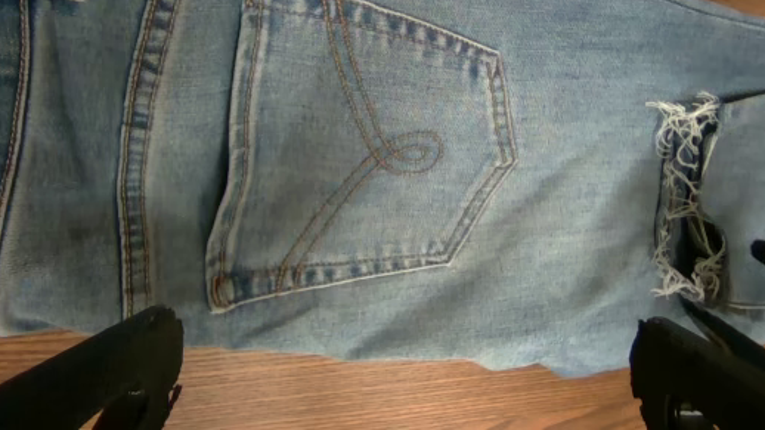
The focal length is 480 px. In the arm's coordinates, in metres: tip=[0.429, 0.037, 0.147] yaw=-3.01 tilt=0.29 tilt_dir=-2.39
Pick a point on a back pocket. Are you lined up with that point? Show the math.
Back pocket: at (358, 149)
Spot straight below the gripper: (337, 156)
Error right in the picture ≈ 0.010 m
Error up in the picture ≈ 0.002 m
Picture right, in the arm's axes = (cos(yaw), sin(yaw)) = (cos(-3.01), sin(-3.01)) = (-0.991, -0.131)
Picture up, in the arm's axes = (-sin(yaw), cos(yaw)) = (0.131, -0.991)
Move = error right × picture right + error up × picture up = 0.010 × (-0.991, -0.131) + 0.002 × (0.131, -0.991) = (-0.010, -0.003) m
Goal = tip + move = (0.429, 0.037) + (-0.010, -0.003) = (0.419, 0.034) m
Length of the move = √((-0.010)² + (-0.003)²) = 0.010 m
Lined up (within 0.02 m)? 0.010 < 0.02, so yes
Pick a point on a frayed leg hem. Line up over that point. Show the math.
Frayed leg hem: at (683, 200)
Spot straight below the gripper: (337, 156)
Error right in the picture ≈ 0.210 m
Error up in the picture ≈ -0.043 m
Picture right, in the arm's axes = (cos(yaw), sin(yaw)) = (cos(-3.01), sin(-3.01)) = (-0.991, -0.131)
Picture up, in the arm's axes = (-sin(yaw), cos(yaw)) = (0.131, -0.991)
Move = error right × picture right + error up × picture up = 0.210 × (-0.991, -0.131) + (-0.043) × (0.131, -0.991) = (-0.214, 0.015) m
Goal = tip + move = (0.429, 0.037) + (-0.214, 0.015) = (0.215, 0.052) m
Length of the move = √((-0.214)² + 0.015²) = 0.215 m
Already lined up (within 0.02 m)? 0.215 ≥ 0.02, so no
